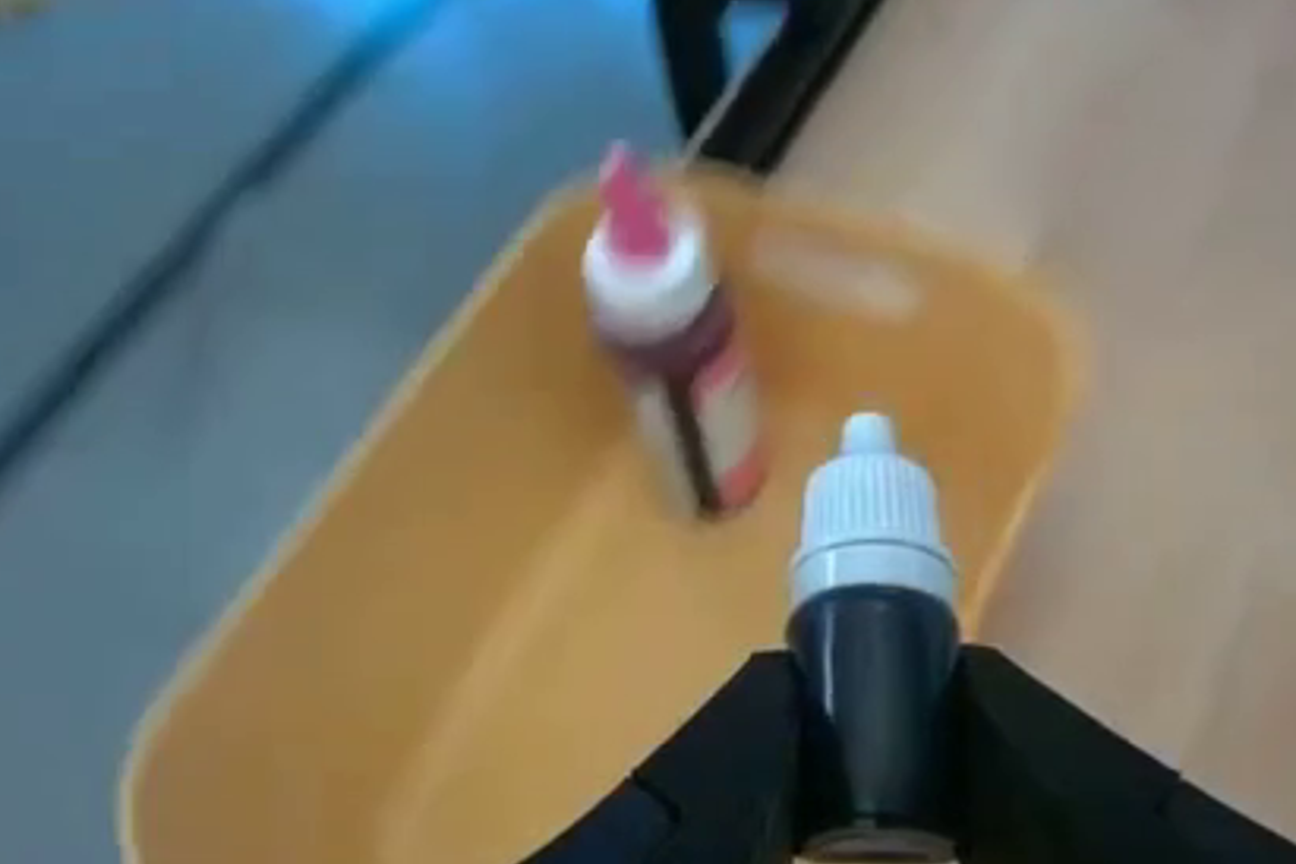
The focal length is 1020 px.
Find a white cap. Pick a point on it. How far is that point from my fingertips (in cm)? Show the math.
Where the fingertips would meet: pixel (879, 691), depth ~ 11.0 cm
White cap: pixel (871, 540), depth ~ 10.4 cm
Forward = object depth - fingertip depth = 10.4 - 11.0 = -0.6 cm
Right of the fingertips ~ -0.1 cm
Down from the fingertips ~ -1.6 cm
Total distance = sqrt(forward**2 + right**2 + down**2) = sqrt((-0.6)**2 + (-0.1)**2 + (-1.6)**2) = 1.7 cm
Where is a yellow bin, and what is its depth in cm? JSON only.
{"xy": [493, 619], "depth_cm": 28.2}
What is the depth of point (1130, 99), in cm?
36.4
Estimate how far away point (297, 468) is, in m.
1.393
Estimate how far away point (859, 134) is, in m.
0.368
